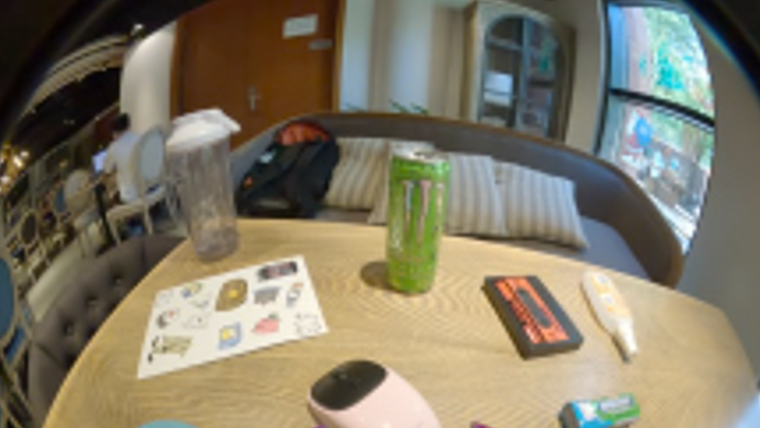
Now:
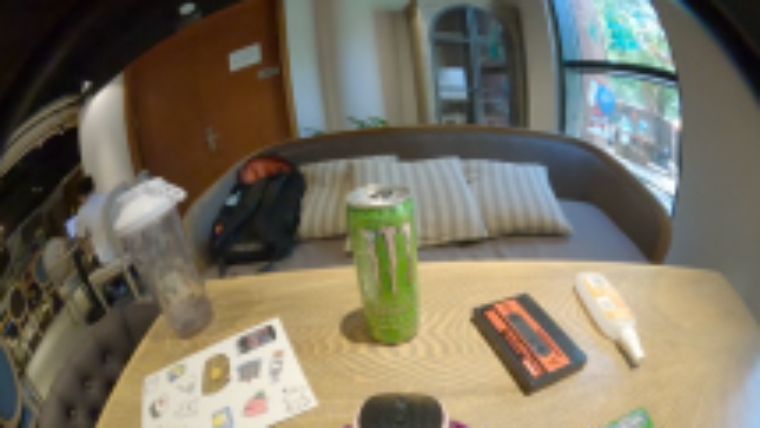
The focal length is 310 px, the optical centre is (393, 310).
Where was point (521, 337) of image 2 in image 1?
[526, 309]
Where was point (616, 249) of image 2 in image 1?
[628, 272]
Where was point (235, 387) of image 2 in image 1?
[249, 307]
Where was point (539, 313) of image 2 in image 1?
[545, 293]
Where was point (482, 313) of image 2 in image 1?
[493, 283]
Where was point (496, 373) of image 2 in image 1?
[498, 334]
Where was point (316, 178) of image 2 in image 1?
[351, 151]
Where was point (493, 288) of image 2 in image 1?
[506, 266]
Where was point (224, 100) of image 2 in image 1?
[272, 64]
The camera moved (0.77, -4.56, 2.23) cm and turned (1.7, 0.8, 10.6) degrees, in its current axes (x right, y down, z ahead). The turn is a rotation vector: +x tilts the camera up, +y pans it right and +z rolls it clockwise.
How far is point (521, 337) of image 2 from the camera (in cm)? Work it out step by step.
In image 1: (526, 309)
Lens distortion: too large to triangulate
Estimated depth ~ 29.3 cm
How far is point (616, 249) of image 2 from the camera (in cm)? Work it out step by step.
In image 1: (628, 272)
Lens distortion: too large to triangulate
Estimated depth ~ 84.5 cm
